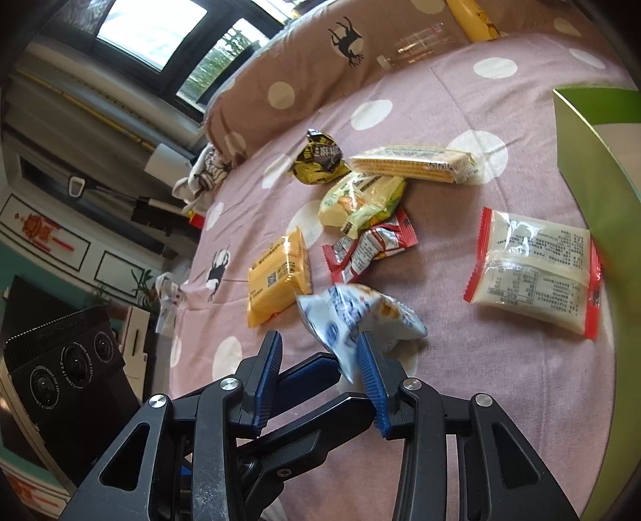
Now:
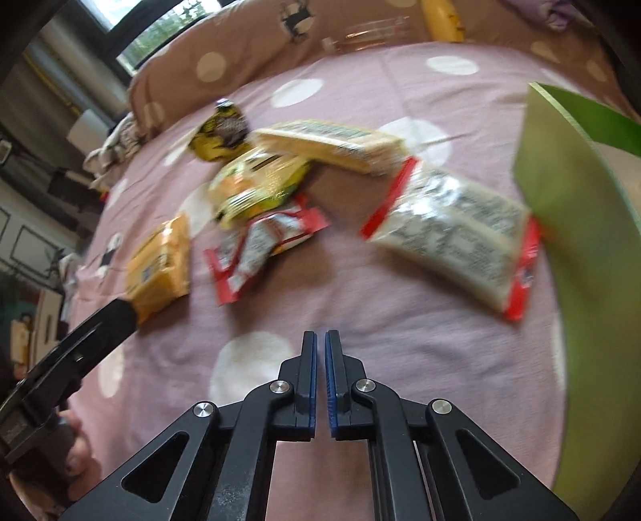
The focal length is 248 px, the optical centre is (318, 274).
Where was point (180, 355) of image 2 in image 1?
[304, 344]
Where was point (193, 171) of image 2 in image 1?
[296, 192]
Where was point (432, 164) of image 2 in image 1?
[497, 171]
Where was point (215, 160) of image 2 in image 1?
[317, 182]
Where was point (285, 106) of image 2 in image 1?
[366, 128]
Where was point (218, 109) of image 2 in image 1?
[310, 138]
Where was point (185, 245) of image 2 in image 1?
[304, 254]
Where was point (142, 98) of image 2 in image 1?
[220, 129]
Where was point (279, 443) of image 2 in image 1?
hidden
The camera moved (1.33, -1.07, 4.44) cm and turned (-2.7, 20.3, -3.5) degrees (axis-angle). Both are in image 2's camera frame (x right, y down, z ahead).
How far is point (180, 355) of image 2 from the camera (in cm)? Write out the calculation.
In image 1: (304, 344)
Lens distortion: too large to triangulate
Estimated depth ≈ 15.6 cm
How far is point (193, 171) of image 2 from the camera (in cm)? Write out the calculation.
In image 1: (296, 192)
Lens distortion: too large to triangulate
Estimated depth ≈ 25.3 cm
